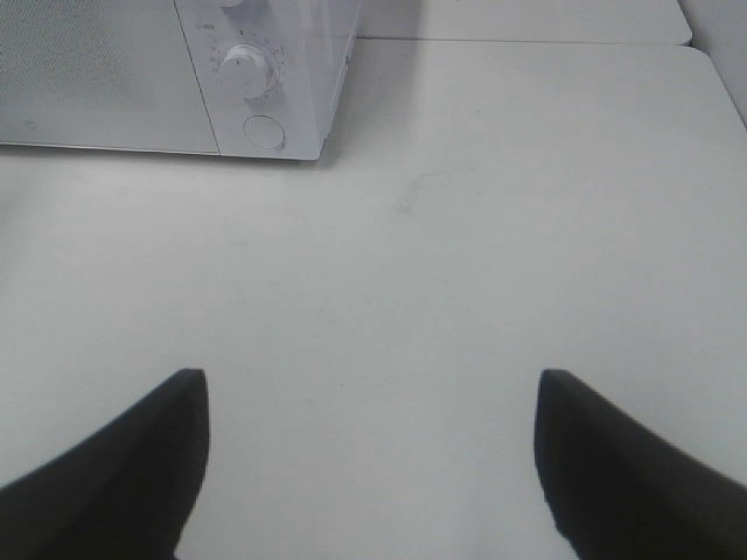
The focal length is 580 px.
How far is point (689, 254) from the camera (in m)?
0.456
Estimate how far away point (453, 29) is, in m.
0.710
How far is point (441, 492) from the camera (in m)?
0.340
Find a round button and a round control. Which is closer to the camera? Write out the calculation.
Round button: at (263, 131), depth ≈ 50.7 cm
Round control: at (248, 72), depth ≈ 44.5 cm
Depths: 44.5 < 50.7
Closer to the camera: round control
